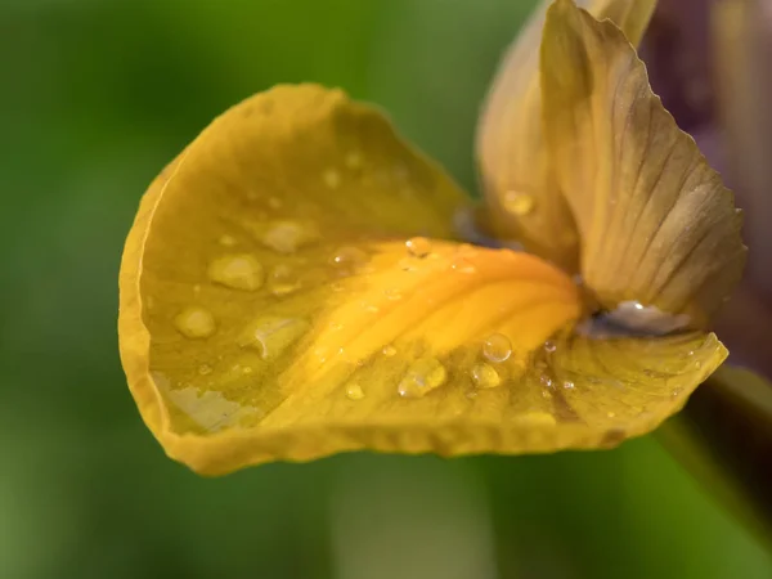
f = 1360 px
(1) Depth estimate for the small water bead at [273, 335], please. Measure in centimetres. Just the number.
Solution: 8.7
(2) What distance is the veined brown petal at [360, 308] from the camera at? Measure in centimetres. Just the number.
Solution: 8.9
